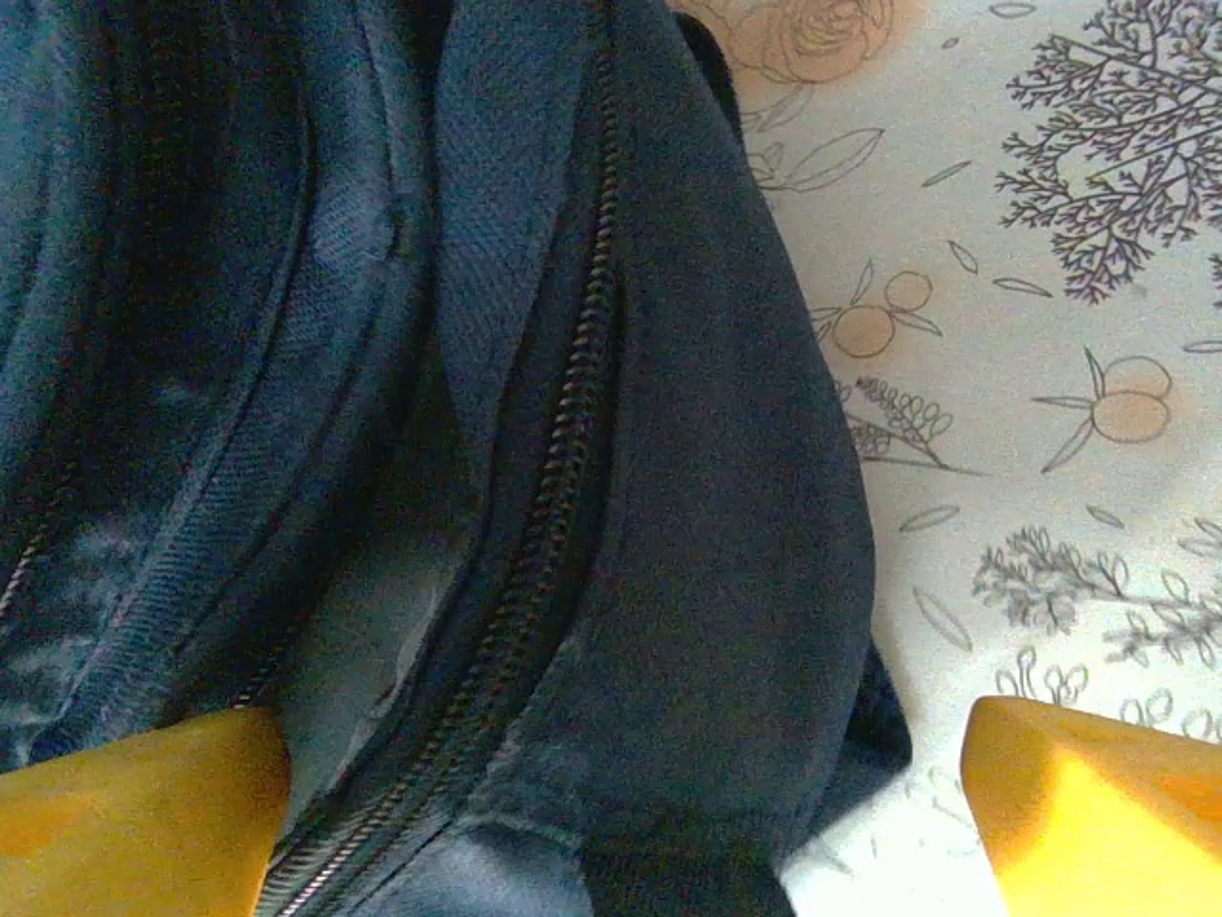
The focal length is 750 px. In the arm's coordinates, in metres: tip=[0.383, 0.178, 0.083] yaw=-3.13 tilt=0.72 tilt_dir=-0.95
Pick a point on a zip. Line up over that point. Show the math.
Zip: at (554, 514)
Where the gripper would land: (626, 742)
Error right in the picture ≈ 0.002 m
Error up in the picture ≈ 0.028 m
Picture right, in the arm's axes = (cos(yaw), sin(yaw)) = (cos(-3.13), sin(-3.13)) = (-1.000, -0.012)
Picture up, in the arm's axes = (-sin(yaw), cos(yaw)) = (0.012, -1.000)
Move = error right * picture right + error up * picture up = 0.002 * (-1.000, -0.012) + 0.028 * (0.012, -1.000) = (-0.002, -0.028) m
Goal = tip + move = (0.383, 0.178) + (-0.002, -0.028) = (0.381, 0.150) m
Length of the move = sqrt((-0.002)^2 + (-0.028)^2) = 0.028 m
Lined up before the move (within 0.02 m)? 0.028 >= 0.02, so no
